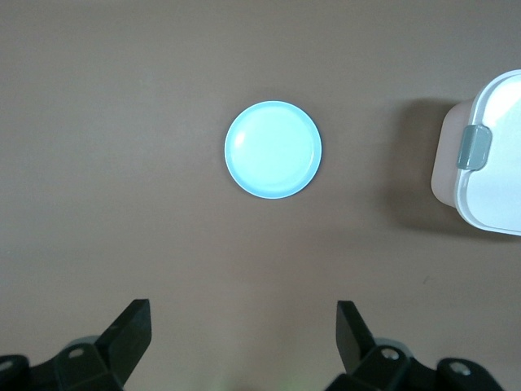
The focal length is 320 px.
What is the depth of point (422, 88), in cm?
59.8
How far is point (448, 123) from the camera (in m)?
0.56
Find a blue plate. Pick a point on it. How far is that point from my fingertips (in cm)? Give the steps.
Where the fingertips would meet: pixel (243, 318), depth ≈ 16.4 cm
Blue plate: pixel (273, 150), depth ≈ 61.8 cm
Ahead = object depth - fingertip depth = 61.8 - 16.4 = 45.4 cm
Right of the fingertips ≈ 3.0 cm
Down from the fingertips ≈ -15.7 cm
Straight-line distance = √(ahead² + right² + down²) = √(45.4² + 3.0² + (-15.7)²) = 48.1 cm
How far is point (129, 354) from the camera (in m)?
0.13
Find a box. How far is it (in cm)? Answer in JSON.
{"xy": [488, 162], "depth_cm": 46.3}
